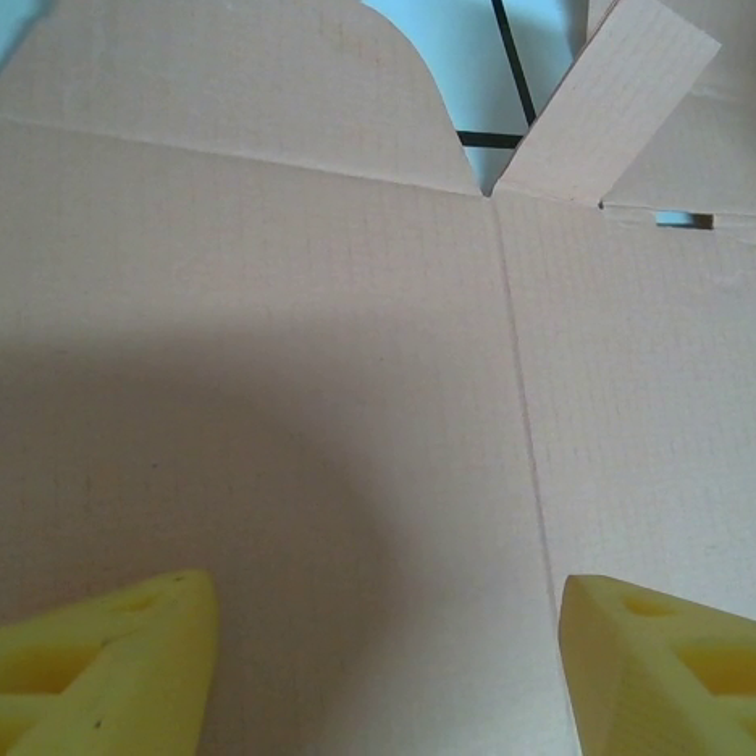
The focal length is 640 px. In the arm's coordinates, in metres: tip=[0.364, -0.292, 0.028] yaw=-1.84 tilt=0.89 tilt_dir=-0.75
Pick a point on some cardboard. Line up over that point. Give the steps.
Cardboard: at (204, 304)
Where the gripper would land: (334, 599)
Error right in the image ≈ -0.027 m
Error up in the image ≈ 0.049 m
Image right, in the arm's axes = (cos(yaw), sin(yaw)) = (cos(-1.84), sin(-1.84)) = (-0.266, -0.964)
Image up, in the arm's axes = (-sin(yaw), cos(yaw)) = (0.964, -0.266)
Move = error right × image right + error up × image up = -0.027 × (-0.266, -0.964) + 0.049 × (0.964, -0.266) = (0.054, 0.013) m
Goal = tip + move = (0.364, -0.292) + (0.054, 0.013) = (0.418, -0.279) m
Length of the move = √(0.054² + 0.013²) = 0.056 m
Lined up before moving (within 0.02 m)? 0.056 ≥ 0.02, so no
